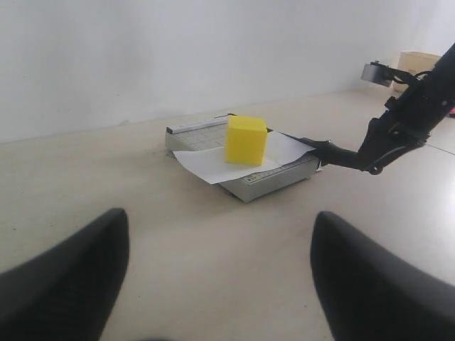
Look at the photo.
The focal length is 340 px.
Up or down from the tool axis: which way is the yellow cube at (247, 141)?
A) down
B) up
A
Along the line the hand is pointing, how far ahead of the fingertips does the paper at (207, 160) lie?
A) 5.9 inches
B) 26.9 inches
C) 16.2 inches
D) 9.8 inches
C
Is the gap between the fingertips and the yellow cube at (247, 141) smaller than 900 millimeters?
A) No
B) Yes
B
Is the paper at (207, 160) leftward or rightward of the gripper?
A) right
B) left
B
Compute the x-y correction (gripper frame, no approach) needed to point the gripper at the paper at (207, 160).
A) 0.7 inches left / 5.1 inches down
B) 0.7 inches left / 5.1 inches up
A
